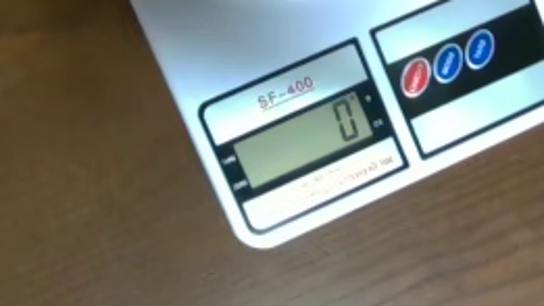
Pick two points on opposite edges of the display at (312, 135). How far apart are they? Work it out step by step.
Real size ≈ 5.2 cm
Endpoints: (242, 167), (363, 112)
Size in pixels = sqrt((363 - 242)^2 + (167 - 112)^2) = 133 px
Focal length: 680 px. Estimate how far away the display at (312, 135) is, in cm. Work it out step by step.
Distance from the camera = focal length * real size / size in pixels = 680 * 5.2 / 133 = 26.6 cm
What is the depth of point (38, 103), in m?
0.273
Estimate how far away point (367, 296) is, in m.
0.279
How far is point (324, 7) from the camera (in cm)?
26.1
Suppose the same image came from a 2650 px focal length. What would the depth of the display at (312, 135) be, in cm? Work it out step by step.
Distance from the camera = focal length * real size / size in pixels = 2650 * 5.2 / 133 = 103.6 cm
